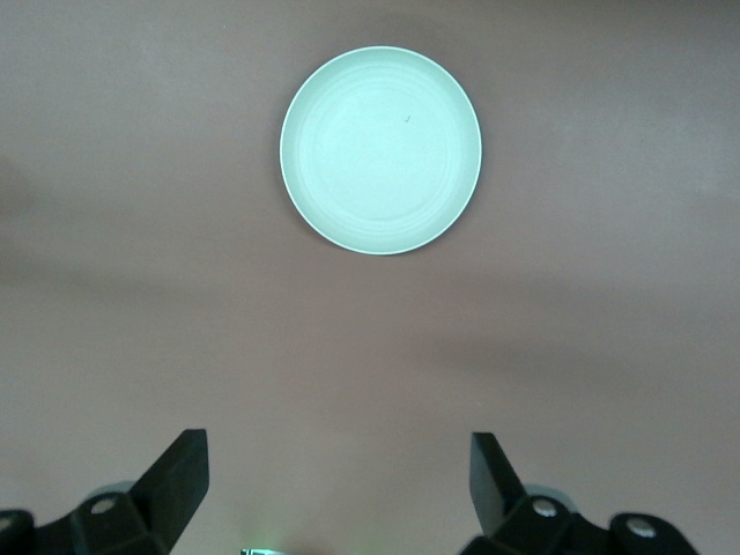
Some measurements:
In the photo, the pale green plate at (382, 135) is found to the right of the gripper.
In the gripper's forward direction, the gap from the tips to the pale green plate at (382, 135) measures 14.8 in.
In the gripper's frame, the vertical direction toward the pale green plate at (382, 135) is up.
